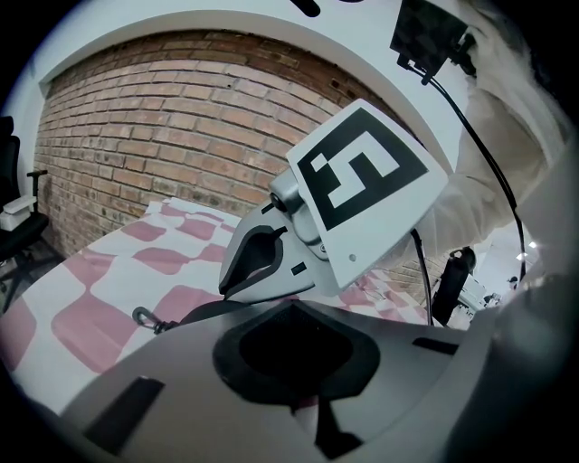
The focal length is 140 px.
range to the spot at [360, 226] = 0.067 m
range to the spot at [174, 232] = 0.230 m
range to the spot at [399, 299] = 0.305 m
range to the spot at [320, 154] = 0.087 m
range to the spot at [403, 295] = 0.340 m
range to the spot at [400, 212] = 0.054 m
